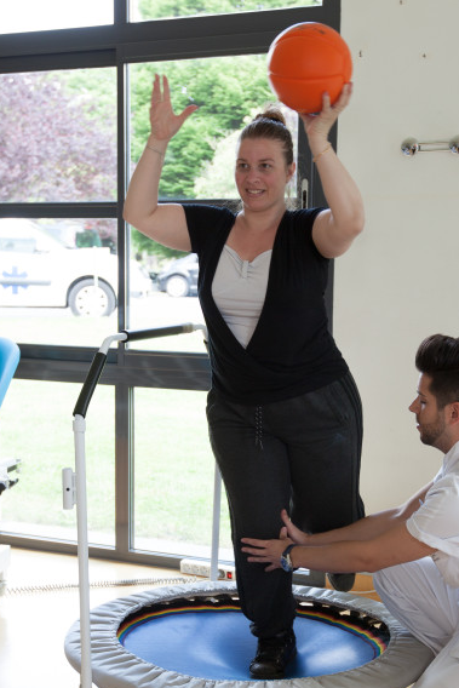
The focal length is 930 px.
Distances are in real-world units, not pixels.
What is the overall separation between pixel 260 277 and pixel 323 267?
16cm

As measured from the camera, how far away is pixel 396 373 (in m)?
3.43

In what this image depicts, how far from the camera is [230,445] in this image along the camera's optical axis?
7.80 ft

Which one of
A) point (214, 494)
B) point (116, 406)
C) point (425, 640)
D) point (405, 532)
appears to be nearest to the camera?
point (405, 532)

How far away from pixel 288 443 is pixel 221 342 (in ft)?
1.03

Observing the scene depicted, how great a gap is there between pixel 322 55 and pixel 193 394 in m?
1.90

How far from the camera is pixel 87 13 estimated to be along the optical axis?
3906 millimetres

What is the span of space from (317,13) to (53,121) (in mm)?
1250

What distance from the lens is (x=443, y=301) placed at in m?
3.33

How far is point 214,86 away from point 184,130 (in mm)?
211

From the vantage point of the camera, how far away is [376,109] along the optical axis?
340 centimetres

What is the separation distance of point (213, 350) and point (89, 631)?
0.77 meters

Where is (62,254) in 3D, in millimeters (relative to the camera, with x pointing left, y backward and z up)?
(718, -4054, 378)

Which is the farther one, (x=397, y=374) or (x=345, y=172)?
(x=397, y=374)

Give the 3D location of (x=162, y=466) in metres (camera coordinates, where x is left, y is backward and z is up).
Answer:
(0.29, -3.98, -0.53)

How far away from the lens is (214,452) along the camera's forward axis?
2.44 metres

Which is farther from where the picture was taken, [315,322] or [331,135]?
[331,135]

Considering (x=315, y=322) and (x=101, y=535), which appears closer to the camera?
(x=315, y=322)

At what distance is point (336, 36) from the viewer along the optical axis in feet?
7.35

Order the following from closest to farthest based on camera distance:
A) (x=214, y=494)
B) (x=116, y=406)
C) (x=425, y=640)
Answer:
(x=425, y=640) < (x=214, y=494) < (x=116, y=406)

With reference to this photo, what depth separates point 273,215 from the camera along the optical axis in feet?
7.73

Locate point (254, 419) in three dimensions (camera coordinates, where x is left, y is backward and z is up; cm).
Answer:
(-6, -235, -19)

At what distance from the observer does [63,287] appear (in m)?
4.07
